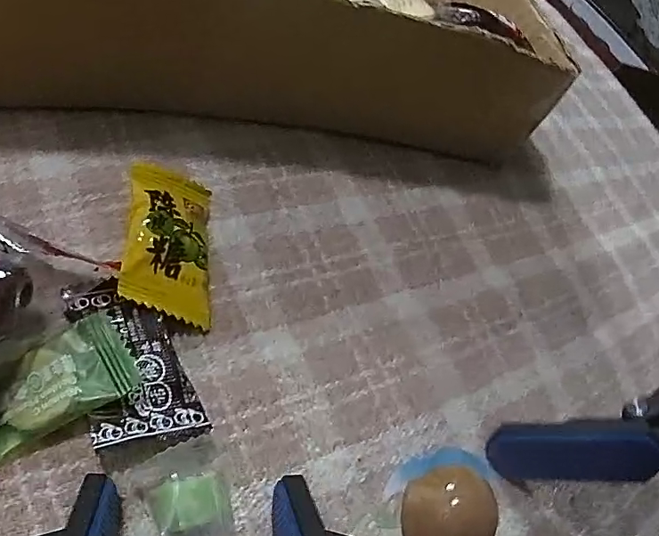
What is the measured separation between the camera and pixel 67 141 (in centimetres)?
16.1

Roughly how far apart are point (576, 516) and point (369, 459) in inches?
3.29

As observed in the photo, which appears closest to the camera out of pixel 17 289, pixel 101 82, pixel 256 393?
pixel 17 289

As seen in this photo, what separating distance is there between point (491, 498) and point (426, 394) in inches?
1.47

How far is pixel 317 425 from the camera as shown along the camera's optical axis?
14.0cm

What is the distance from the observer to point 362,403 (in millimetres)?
149

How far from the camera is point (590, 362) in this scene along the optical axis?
0.656 ft

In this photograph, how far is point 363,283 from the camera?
0.569ft

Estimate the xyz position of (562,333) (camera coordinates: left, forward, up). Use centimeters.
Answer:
(-9.2, 20.1, -2.2)

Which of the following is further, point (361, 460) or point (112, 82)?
point (112, 82)

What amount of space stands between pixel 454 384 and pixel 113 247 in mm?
110

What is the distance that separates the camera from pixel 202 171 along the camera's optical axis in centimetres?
17.4

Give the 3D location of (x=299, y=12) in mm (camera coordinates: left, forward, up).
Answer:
(5, 151, 76)

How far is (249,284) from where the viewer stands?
157 millimetres

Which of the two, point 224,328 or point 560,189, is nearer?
point 224,328

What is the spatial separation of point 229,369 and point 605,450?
0.351 feet

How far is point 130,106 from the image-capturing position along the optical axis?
0.173m
